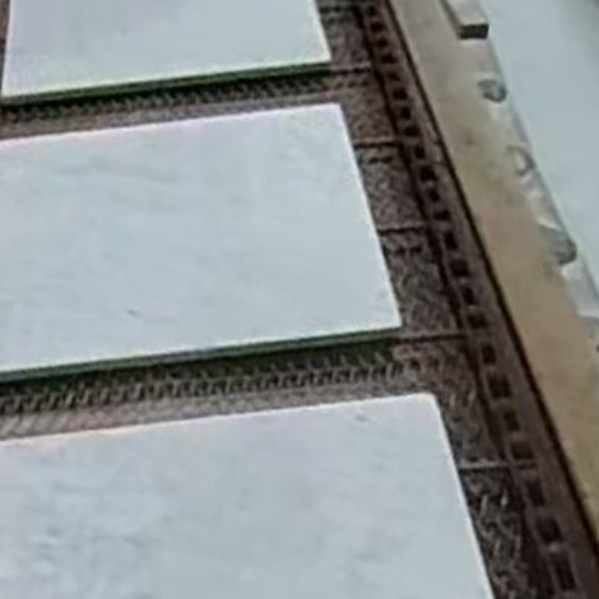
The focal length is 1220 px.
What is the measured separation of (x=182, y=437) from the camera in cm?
77.1

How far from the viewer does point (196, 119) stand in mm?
1076

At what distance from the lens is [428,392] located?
2.627 feet

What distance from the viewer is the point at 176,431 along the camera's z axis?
77.5 cm

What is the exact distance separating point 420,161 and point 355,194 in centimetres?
7.3

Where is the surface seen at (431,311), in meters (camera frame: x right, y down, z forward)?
(0.093, 0.009, 0.869)

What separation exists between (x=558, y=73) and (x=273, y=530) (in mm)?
1901

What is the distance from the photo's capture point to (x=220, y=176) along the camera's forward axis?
3.283 feet

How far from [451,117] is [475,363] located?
0.310m

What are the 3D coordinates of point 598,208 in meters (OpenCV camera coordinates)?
(0.521, -0.157, 2.192)

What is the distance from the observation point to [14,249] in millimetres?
916

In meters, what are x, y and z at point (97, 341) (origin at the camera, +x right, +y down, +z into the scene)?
(-0.140, 0.029, 0.843)

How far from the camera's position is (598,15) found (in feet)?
8.483

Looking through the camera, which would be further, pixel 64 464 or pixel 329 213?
pixel 329 213

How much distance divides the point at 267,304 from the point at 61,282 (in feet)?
0.505

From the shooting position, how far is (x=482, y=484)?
0.749 meters

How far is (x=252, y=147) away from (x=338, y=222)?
133 mm

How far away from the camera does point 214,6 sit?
121.2cm

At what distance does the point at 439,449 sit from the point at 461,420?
0.051 m
